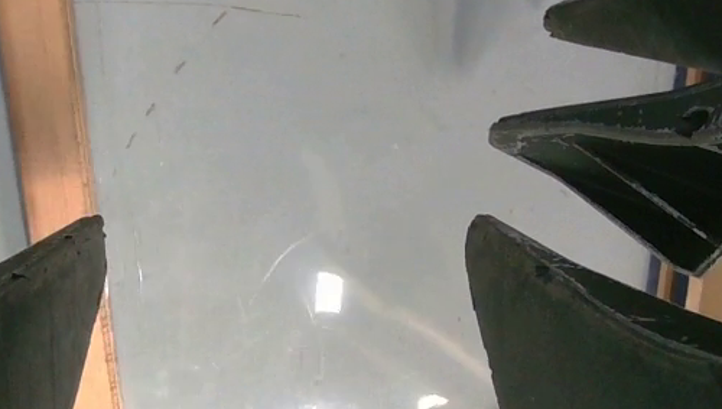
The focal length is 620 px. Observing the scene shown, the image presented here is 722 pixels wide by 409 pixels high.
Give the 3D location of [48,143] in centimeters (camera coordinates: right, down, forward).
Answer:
(-8.6, -1.7, 16.2)

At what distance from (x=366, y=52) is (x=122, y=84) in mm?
87

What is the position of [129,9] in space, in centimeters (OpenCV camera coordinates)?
(-6.6, -5.5, 16.7)

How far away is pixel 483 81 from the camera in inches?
10.06

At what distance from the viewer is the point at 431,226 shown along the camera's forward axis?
10.29 inches

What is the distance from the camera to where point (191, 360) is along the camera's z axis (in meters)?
0.21

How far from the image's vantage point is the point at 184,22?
17.7 centimetres

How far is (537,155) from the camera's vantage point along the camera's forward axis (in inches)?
8.86

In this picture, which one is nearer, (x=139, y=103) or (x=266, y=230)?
(x=139, y=103)

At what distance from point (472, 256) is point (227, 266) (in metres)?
0.09

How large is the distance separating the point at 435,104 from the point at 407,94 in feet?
0.05

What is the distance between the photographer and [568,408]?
0.10 m

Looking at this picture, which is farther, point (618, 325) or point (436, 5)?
point (436, 5)

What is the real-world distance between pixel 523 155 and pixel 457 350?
106 millimetres

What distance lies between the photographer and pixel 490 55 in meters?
0.25

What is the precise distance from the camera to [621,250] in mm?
349

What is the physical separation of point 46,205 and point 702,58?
23.1cm

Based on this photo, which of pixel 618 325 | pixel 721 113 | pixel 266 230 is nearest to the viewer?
pixel 618 325

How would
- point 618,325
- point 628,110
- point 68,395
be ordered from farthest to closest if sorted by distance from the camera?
point 628,110
point 68,395
point 618,325

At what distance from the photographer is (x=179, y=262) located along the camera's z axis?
0.653 ft

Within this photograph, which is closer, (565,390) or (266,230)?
(565,390)

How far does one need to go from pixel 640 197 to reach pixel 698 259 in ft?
0.08

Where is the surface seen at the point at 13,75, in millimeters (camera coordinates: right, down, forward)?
(-91, -33, 151)
